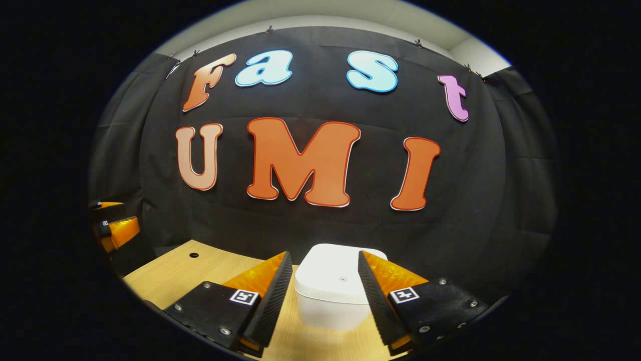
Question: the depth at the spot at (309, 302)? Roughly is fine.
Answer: 10 in

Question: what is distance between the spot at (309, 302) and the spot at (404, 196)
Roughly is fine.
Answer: 19 in

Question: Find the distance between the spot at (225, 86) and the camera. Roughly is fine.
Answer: 17 in

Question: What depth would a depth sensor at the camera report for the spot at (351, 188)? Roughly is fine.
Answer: 21 in

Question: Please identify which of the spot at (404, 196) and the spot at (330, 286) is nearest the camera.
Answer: The spot at (330, 286)

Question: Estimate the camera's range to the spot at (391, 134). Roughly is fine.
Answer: 19 in

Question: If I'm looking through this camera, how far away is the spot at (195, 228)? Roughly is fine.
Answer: 23 in

